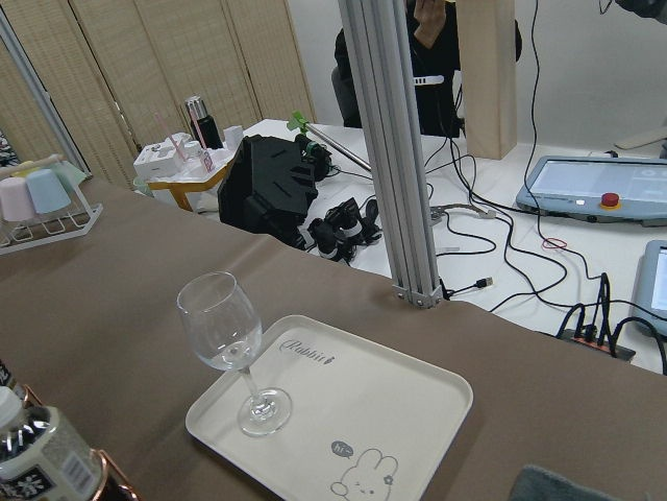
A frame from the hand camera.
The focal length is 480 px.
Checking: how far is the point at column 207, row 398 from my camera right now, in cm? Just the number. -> 63
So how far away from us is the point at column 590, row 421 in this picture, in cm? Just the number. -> 50
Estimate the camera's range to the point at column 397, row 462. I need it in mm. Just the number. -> 508
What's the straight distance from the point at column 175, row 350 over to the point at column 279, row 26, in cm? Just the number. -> 224
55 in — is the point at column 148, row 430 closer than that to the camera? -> Yes.
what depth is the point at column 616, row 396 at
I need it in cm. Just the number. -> 51
